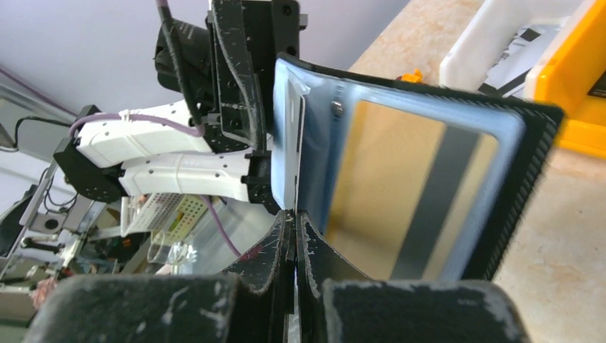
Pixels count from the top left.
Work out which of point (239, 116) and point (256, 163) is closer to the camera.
Point (239, 116)
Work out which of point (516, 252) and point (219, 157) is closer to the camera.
Point (516, 252)
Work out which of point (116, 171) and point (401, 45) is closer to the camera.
Point (116, 171)
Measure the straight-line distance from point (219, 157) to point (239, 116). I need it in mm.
About 259 mm
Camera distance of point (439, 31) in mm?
About 530 mm
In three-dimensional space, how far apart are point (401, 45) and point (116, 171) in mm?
About 542 mm
